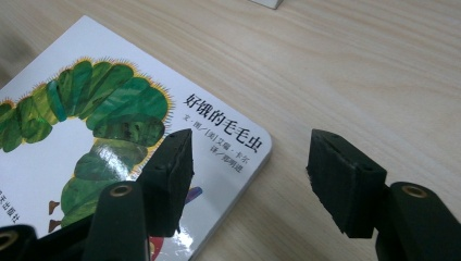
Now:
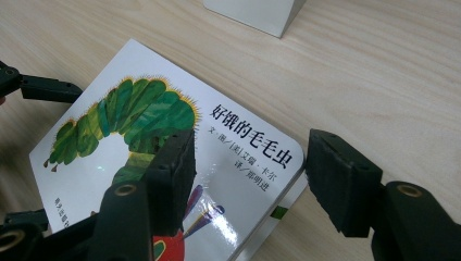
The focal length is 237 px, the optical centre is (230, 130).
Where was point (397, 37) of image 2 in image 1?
[401, 10]
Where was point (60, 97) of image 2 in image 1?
moved
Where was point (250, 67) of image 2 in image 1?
[241, 37]
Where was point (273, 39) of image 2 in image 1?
[267, 10]
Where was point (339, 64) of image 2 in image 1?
[338, 35]
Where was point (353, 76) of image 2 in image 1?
[354, 46]
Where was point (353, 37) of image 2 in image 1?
[354, 9]
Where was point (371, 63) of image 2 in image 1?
[373, 34]
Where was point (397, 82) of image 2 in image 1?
[403, 52]
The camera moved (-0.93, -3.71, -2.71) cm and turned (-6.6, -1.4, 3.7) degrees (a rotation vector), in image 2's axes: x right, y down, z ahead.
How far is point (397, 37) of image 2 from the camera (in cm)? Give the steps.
Match in image 1: (401, 10)
Lens distortion: small
Corrected for the turn = (401, 10) rotated by (6.6, 1.4, -3.7) degrees = (413, -42)
Parallax in y = -42 - 37 = -79 px
Pixels from centre = -42 - 130 = -172 px
Depth = (focal length * move down - pixels from centre * move ahead) / parallax = (237 * (-3.71) - (-172) * (-2.71)) / (-79) = (-879.27 - 466.12) / (-79) = -1345.39 / (-79) = 17.0 cm
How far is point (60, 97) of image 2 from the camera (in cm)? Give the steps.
Match in image 1: it moved, so can't triangulate
Estimated depth: about 20.7 cm
